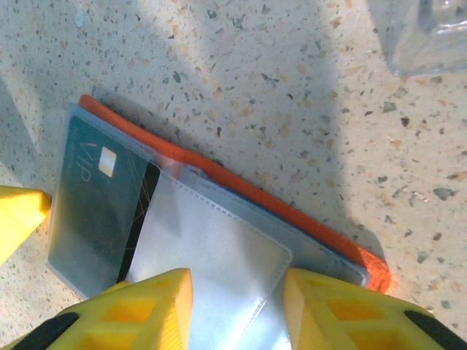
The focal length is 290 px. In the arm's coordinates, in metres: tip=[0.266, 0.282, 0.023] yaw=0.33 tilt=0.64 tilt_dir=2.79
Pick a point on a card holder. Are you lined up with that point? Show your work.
Card holder: at (237, 264)
Spot straight below the gripper: (245, 278)
Offset right in the picture ≈ -0.003 m
Offset up in the picture ≈ 0.004 m
Picture right, in the arm's axes = (cos(yaw), sin(yaw)) = (cos(0.33), sin(0.33)) = (0.946, 0.324)
Picture up, in the arm's axes = (-sin(yaw), cos(yaw)) = (-0.324, 0.946)
Move = offset right × picture right + offset up × picture up = -0.003 × (0.946, 0.324) + 0.004 × (-0.324, 0.946) = (-0.004, 0.003) m
New position = tip + move = (0.266, 0.282) + (-0.004, 0.003) = (0.262, 0.285) m
Distance to move = √((-0.004)² + 0.003²) = 0.005 m
Lined up (within 0.02 m)? 0.005 < 0.02, so yes
